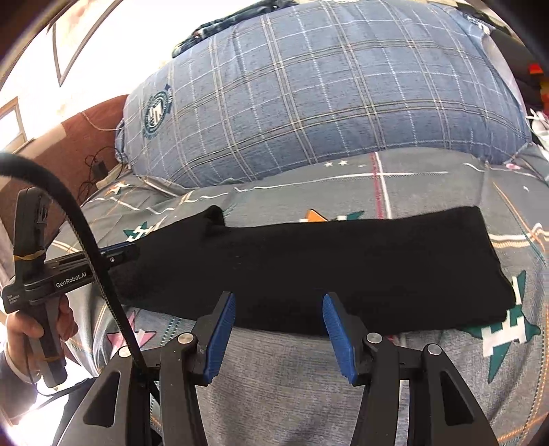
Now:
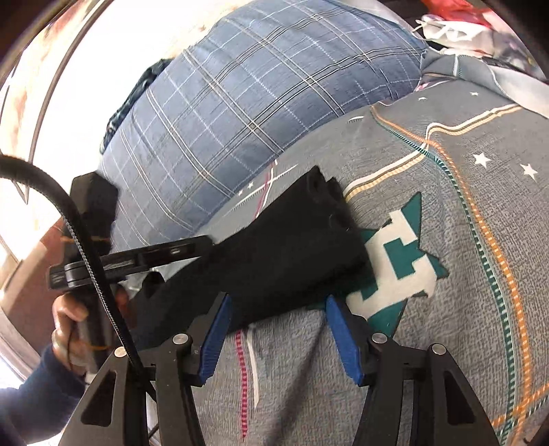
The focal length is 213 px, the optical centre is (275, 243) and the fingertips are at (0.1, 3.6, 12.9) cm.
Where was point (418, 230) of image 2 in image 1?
[522, 297]
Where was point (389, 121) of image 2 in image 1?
[503, 193]
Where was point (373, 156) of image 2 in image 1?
[497, 219]
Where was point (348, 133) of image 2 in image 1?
[468, 178]
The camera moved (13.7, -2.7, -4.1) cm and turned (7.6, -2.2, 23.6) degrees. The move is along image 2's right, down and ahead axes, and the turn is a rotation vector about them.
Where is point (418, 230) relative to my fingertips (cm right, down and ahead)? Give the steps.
In image 1: (522, 297)
Lens distortion: too large to triangulate
Depth by eye ~ 11.0 cm
Right of the camera ~ 8.8 cm
Down from the camera ~ -0.8 cm
From the fingertips = (right, down, depth) - fingertips = (8.8, -0.8, 11.0) - (0.1, 3.6, 12.9) = (8.7, -4.4, -1.9) cm
If I closed now, would that point be between the fingertips? no
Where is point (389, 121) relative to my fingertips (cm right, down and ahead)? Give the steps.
In image 1: (503, 193)
Lens distortion: too large to triangulate
Depth by eye ~ 20.2 cm
Right of the camera ~ 14.0 cm
Down from the camera ~ -15.0 cm
From the fingertips = (right, down, depth) - fingertips = (14.0, -15.0, 20.2) - (0.1, 3.6, 12.9) = (13.9, -18.6, 7.3) cm
If I closed now, would that point be between the fingertips? no
